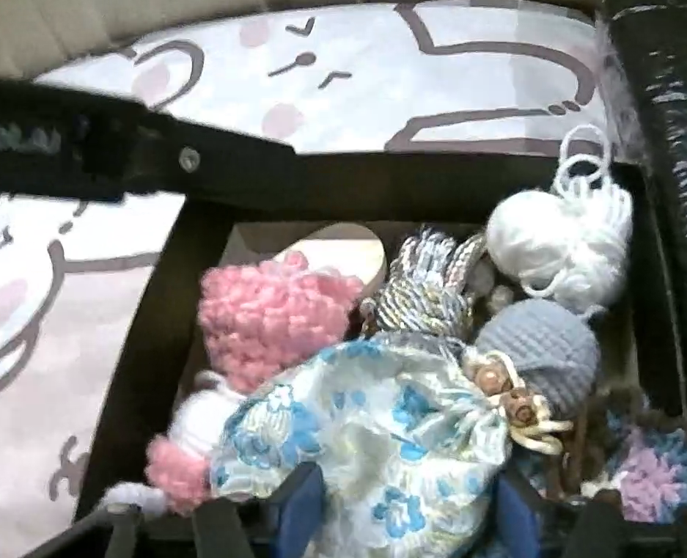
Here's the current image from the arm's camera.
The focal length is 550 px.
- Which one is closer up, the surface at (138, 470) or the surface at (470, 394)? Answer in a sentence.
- Weighing the surface at (138, 470) against the surface at (470, 394) for camera distance, the nearer is the surface at (470, 394).
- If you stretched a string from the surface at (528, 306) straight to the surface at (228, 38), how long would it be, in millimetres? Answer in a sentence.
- Going straight from the surface at (528, 306) to the surface at (228, 38) covers 373 millimetres.
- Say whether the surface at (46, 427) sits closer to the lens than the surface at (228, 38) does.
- yes
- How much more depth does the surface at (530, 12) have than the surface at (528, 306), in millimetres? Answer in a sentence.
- The camera's distance to the surface at (530, 12) is greater than its distance to the surface at (528, 306) by 180 millimetres.
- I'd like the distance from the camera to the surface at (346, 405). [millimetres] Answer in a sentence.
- The z-distance from the camera to the surface at (346, 405) is 136 millimetres.
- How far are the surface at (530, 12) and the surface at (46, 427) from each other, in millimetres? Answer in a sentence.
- The straight-line distance between the surface at (530, 12) and the surface at (46, 427) is 434 millimetres.
